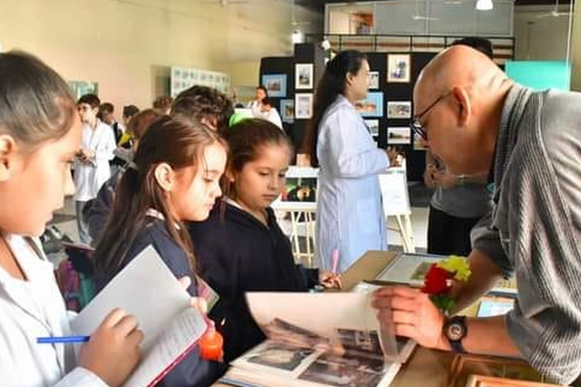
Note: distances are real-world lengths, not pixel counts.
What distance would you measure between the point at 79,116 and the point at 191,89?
1.47 metres

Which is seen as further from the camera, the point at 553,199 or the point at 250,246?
the point at 250,246

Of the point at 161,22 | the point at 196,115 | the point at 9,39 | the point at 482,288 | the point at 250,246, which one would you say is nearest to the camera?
the point at 482,288

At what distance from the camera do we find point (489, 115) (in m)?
1.12

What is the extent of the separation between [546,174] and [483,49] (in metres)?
1.80

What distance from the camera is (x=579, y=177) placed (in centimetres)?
95

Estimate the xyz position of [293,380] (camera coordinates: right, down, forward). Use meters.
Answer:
(0.01, 0.30, 1.07)

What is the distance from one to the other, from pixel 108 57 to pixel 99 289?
791 centimetres

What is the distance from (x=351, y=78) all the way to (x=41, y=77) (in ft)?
7.34

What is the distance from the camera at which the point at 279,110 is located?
409 inches

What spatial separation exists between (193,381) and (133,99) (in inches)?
339

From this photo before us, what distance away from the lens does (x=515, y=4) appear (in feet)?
47.8

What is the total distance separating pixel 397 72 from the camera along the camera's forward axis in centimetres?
989

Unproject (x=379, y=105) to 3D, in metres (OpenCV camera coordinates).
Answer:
(1.30, -1.28, 9.92)

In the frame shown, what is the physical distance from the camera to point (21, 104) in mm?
824

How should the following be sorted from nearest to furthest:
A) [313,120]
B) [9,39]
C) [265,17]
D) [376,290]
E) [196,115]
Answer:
1. [376,290]
2. [196,115]
3. [313,120]
4. [9,39]
5. [265,17]

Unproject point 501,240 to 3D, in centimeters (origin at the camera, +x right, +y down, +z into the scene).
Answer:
(40, 9, 127)

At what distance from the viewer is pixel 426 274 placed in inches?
71.7

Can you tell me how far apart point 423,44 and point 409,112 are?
13.3ft

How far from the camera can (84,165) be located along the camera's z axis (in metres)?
6.05

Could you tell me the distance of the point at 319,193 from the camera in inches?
123

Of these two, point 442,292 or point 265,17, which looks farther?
point 265,17

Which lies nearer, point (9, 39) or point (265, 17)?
point (9, 39)
